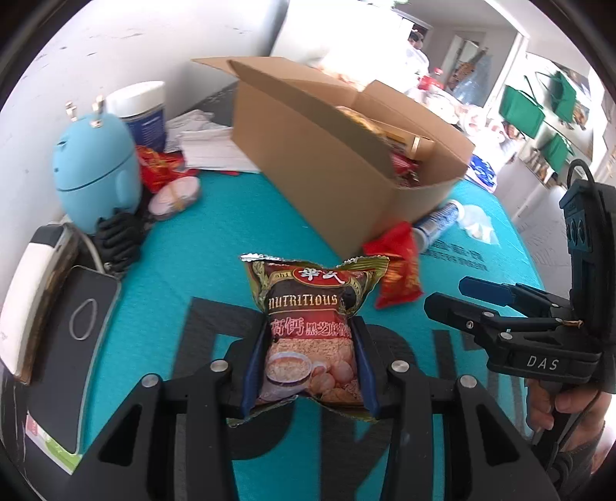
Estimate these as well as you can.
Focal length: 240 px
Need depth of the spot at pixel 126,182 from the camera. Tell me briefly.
142mm from the camera.
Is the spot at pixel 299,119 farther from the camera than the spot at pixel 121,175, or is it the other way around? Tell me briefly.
It would be the spot at pixel 299,119.
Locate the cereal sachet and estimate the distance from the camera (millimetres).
312,328, 91mm
